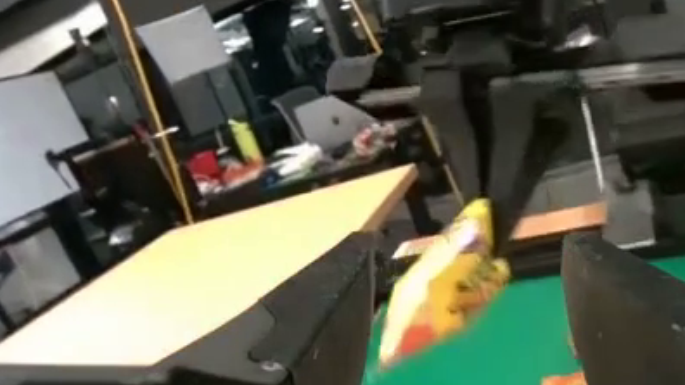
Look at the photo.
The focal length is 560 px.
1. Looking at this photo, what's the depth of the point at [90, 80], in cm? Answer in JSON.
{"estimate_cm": 392.8}
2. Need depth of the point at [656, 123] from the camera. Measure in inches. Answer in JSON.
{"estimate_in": 19.3}
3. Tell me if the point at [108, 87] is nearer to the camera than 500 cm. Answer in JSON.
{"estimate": true}
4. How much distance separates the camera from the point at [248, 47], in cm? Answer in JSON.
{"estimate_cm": 366.5}
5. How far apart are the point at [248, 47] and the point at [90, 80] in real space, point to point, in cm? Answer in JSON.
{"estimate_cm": 113.3}
